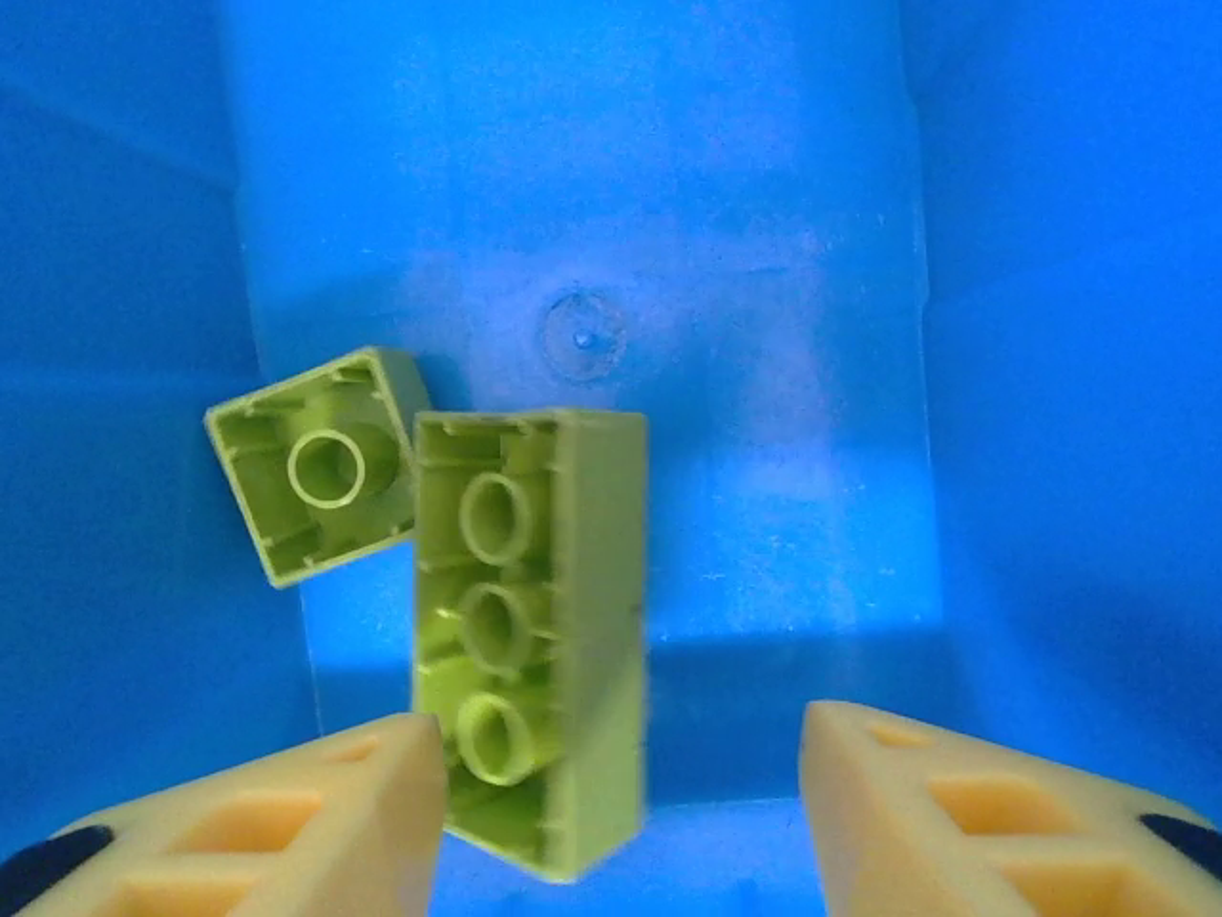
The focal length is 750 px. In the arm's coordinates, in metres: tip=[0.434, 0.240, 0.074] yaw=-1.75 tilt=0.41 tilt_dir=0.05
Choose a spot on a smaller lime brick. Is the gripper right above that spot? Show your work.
Smaller lime brick: pixel (316, 488)
Spot straight below the gripper: (631, 695)
Error right in the picture ≈ -0.052 m
Error up in the picture ≈ 0.030 m
Picture right, in the arm's axes = (cos(yaw), sin(yaw)) = (cos(-1.75), sin(-1.75)) = (-0.178, -0.984)
Picture up, in the arm's axes = (-sin(yaw), cos(yaw)) = (0.984, -0.178)
Move = error right · picture right + error up · picture up = -0.052 · (-0.178, -0.984) + 0.030 · (0.984, -0.178) = (0.039, 0.046) m
Target = tip + move = (0.434, 0.240) + (0.039, 0.046) = (0.473, 0.286) m
Length of the move = √(0.039² + 0.046²) = 0.060 m
Lined up (within 0.02 m)? 0.060 ≥ 0.02, so no
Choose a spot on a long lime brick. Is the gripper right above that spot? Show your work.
Long lime brick: pixel (537, 633)
Spot straight below the gripper: (631, 695)
Error right in the picture ≈ -0.012 m
Error up in the picture ≈ 0.011 m
Picture right, in the arm's axes = (cos(yaw), sin(yaw)) = (cos(-1.75), sin(-1.75)) = (-0.178, -0.984)
Picture up, in the arm's axes = (-sin(yaw), cos(yaw)) = (0.984, -0.178)
Move = error right · picture right + error up · picture up = -0.012 · (-0.178, -0.984) + 0.011 · (0.984, -0.178) = (0.013, 0.010) m
Target = tip + move = (0.434, 0.240) + (0.013, 0.010) = (0.447, 0.250) m
Length of the move = √(0.013² + 0.010²) = 0.016 m
Lined up (within 0.02 m)? 0.016 < 0.02, so yes
